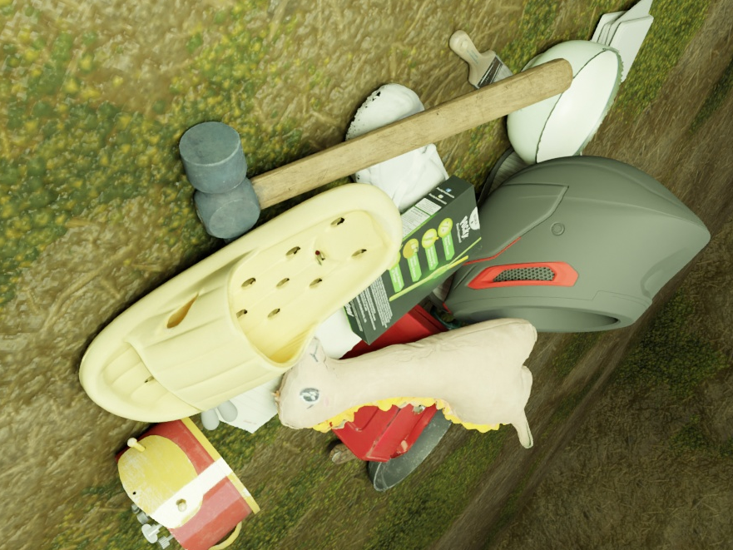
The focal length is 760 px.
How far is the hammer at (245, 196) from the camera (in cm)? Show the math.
Opposite edges: (180, 152), (571, 82)
Physical span parallel to the image plane ~ 30.7 cm
Span in the image = sqrt((571 - 180)**2 + (152 - 82)**2) = 397 px
Depth = focal length * physical span / span in the image = 760 * 30.7 / 397 = 58.8 cm
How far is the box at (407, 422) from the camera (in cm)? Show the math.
Opposite edges: (416, 305), (391, 459)
Physical span parallel to the image plane ~ 17.1 cm
Span in the image = sqrt((416 - 391)**2 + (459 - 305)**2) = 156 px
Depth = focal length * physical span / span in the image = 760 * 17.1 / 156 = 83.3 cm
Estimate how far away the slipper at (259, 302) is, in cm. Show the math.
Opposite edges: (92, 401), (400, 216)
Physical span parallel to the image plane ~ 25.9 cm
Span in the image = sqrt((400 - 92)**2 + (401 - 216)**2) = 359 px
Depth = focal length * physical span / span in the image = 760 * 25.9 / 359 = 54.8 cm
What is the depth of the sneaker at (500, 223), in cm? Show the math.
Opposite edges: (579, 156), (438, 301)
Physical span parallel to the image plane ~ 24.9 cm
Span in the image = sqrt((579 - 438)**2 + (301 - 156)**2) = 202 px
Depth = focal length * physical span / span in the image = 760 * 24.9 / 202 = 93.7 cm
